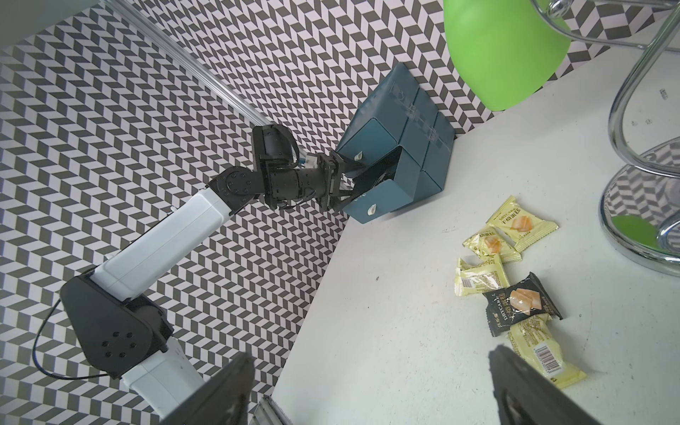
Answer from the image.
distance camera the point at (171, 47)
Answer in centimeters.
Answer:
74.9 centimeters from the camera.
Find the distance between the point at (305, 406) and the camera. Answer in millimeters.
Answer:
The depth is 496 millimeters.
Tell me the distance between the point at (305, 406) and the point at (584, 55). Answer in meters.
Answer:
I get 0.815 meters.
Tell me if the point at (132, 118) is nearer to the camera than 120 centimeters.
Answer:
yes
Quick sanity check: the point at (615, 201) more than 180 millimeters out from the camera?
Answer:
yes
